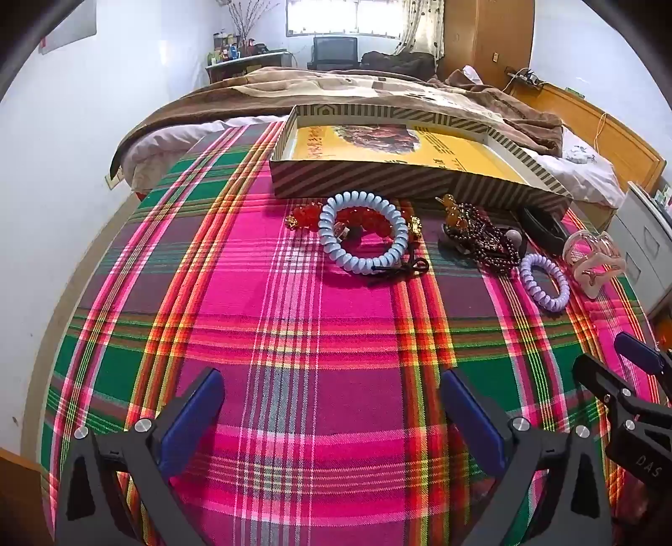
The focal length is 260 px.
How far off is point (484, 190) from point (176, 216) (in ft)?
0.912

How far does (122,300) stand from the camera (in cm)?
13.9

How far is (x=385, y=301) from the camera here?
0.465ft

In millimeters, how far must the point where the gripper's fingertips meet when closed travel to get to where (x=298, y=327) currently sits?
25

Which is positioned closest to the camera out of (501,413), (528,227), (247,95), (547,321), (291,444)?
(501,413)

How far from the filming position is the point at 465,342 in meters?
0.126

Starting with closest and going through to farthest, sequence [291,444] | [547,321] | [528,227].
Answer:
[291,444] → [547,321] → [528,227]

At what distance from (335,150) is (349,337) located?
226 millimetres

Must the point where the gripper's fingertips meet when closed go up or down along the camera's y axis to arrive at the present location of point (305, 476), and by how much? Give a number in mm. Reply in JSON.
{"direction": "down", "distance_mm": 40}

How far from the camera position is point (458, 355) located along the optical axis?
0.121 meters

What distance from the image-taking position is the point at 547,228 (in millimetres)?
192

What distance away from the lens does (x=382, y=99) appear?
25.86 inches

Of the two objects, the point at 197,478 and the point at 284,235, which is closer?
the point at 197,478

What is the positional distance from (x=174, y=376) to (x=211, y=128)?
0.622 metres

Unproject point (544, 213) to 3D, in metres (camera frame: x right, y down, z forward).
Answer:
(0.224, -0.086, 0.194)

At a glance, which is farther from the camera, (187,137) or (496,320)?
(187,137)

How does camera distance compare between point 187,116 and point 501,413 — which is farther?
point 187,116

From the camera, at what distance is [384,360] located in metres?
0.121

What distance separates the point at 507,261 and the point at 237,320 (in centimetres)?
18.3

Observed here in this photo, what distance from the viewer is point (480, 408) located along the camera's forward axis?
75 millimetres

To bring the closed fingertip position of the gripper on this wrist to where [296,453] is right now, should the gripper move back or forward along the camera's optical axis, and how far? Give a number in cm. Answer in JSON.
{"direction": "back", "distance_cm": 3.7}

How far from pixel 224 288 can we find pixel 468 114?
1.055m

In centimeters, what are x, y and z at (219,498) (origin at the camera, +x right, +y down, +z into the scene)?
(-4.9, 8.8, 7.7)

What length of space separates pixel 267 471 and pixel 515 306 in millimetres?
169

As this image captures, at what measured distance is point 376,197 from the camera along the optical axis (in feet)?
0.499

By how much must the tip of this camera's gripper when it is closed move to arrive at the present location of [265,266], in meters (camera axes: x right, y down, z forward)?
(-0.042, -0.052, 0.027)

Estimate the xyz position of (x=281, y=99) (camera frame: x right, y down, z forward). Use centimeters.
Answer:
(-16.0, -59.9, 61.8)
